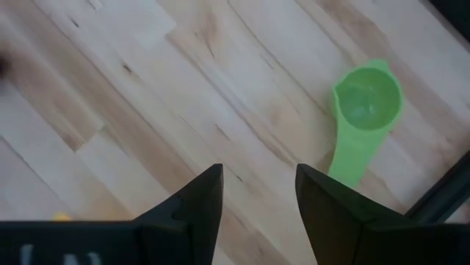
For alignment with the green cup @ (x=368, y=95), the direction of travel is right.
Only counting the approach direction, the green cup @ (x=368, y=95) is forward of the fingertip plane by 6.1 inches.
